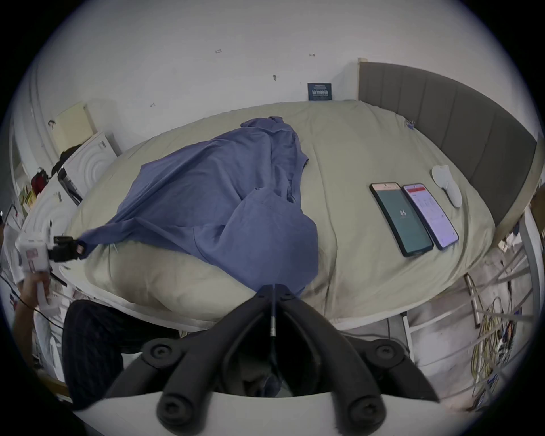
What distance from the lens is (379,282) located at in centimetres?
18.2

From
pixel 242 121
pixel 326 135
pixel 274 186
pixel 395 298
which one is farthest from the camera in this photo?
pixel 242 121

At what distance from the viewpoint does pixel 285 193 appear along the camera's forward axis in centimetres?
29.1

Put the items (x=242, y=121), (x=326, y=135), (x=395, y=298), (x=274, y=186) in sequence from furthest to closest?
(x=242, y=121), (x=326, y=135), (x=274, y=186), (x=395, y=298)

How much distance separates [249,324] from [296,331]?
2.2 centimetres

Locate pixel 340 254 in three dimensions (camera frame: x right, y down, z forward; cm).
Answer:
(9.8, 5.2, 21.4)

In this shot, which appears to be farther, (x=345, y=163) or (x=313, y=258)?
(x=345, y=163)

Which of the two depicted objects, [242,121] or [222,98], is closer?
[242,121]

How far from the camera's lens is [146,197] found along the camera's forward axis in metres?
0.341

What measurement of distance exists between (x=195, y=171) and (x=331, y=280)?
1.326 ft

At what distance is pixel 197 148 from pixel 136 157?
0.637m

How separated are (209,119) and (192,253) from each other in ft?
3.194

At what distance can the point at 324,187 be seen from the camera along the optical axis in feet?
0.993

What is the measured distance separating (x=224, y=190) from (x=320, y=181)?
19.8 centimetres

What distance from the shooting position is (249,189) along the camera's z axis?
0.316 m

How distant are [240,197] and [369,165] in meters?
0.311

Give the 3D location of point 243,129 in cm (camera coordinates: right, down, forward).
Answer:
(-9.2, -28.7, 46.4)

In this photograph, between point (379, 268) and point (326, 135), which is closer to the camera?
point (379, 268)

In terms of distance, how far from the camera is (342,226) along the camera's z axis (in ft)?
0.795

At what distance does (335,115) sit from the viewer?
0.560 meters

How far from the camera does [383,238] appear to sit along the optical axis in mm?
218

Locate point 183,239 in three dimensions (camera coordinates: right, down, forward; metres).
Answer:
(-0.147, 0.035, 0.240)

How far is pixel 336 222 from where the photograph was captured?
0.814ft
